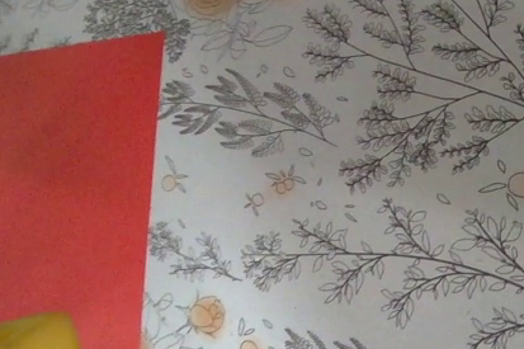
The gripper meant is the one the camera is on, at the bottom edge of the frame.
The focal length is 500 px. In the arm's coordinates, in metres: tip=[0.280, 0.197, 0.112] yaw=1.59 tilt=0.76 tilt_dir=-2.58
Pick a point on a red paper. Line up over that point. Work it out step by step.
Red paper: at (39, 230)
Spot straight below the gripper: (442, 289)
Error right in the picture: about -0.226 m
Error up in the picture: about 0.026 m
Picture right, in the arm's axes = (cos(yaw), sin(yaw)) = (cos(1.59), sin(1.59)) = (-0.019, 1.000)
Picture up, in the arm's axes = (-sin(yaw), cos(yaw)) = (-1.000, -0.019)
Move = error right * picture right + error up * picture up = -0.226 * (-0.019, 1.000) + 0.026 * (-1.000, -0.019) = (-0.022, -0.226) m
Goal = tip + move = (0.280, 0.197) + (-0.022, -0.226) = (0.258, -0.029) m
Length of the move = sqrt((-0.022)^2 + (-0.226)^2) = 0.227 m
Lined up before the move (within 0.02 m)? 0.227 >= 0.02, so no
